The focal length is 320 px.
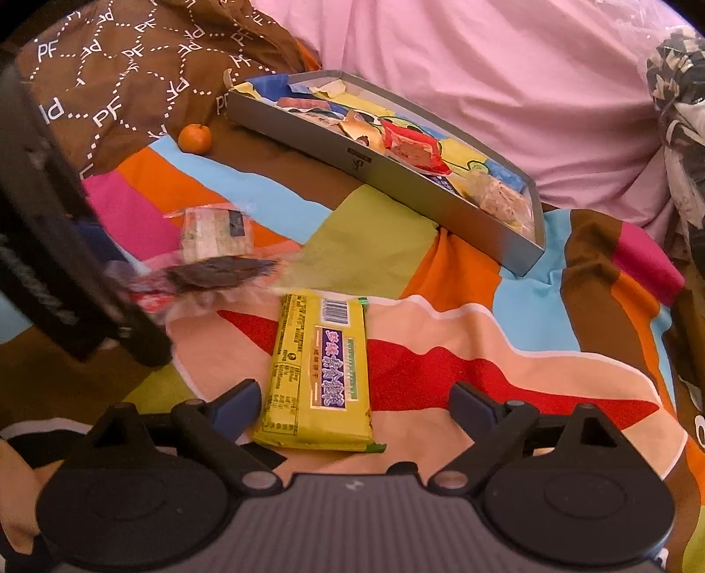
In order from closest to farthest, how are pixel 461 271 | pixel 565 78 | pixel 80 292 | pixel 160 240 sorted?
1. pixel 80 292
2. pixel 160 240
3. pixel 461 271
4. pixel 565 78

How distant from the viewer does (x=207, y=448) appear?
64mm

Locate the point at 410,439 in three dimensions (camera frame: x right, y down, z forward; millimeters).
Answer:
(24, 58, 134)

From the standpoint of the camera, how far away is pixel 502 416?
0.091m

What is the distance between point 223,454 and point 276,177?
9.26 inches

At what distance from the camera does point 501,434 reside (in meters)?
0.071

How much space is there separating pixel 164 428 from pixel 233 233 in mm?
146

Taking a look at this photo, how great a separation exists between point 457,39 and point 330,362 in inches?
19.84

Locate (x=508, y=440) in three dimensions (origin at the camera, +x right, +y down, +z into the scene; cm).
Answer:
(3.7, 3.3, 6.8)

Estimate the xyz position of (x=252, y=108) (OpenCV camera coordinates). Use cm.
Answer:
(-10.1, -19.5, 26.8)

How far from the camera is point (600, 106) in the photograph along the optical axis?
322 millimetres

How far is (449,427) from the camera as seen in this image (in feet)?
0.456

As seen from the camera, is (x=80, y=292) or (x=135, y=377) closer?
(x=80, y=292)

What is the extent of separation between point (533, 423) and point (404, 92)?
497 mm

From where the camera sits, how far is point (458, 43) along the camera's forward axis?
360mm

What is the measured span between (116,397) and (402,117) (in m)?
0.489

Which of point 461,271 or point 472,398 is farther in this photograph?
point 461,271

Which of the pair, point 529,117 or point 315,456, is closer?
point 315,456

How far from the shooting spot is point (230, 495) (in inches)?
2.02

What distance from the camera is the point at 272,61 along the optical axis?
32.4 cm

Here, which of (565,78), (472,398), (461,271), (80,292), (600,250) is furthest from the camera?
(565,78)

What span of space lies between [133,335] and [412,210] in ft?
0.775

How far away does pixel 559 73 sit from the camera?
335 millimetres
